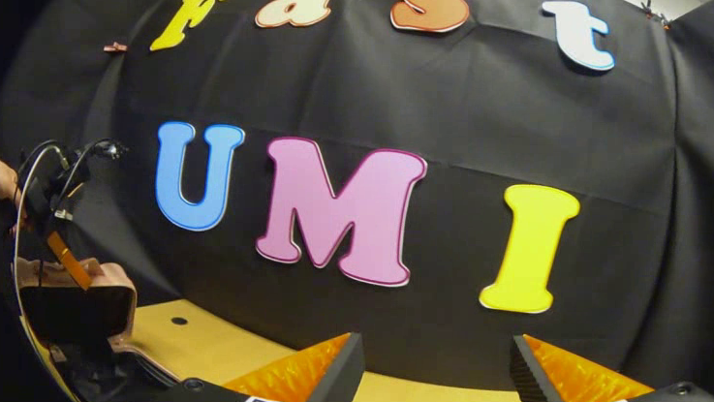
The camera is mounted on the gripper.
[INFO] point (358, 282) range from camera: 25.1 inches
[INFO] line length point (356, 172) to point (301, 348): 20.7 inches
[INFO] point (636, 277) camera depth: 18.3 inches
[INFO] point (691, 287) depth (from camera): 14.1 inches
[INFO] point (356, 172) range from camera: 25.0 inches
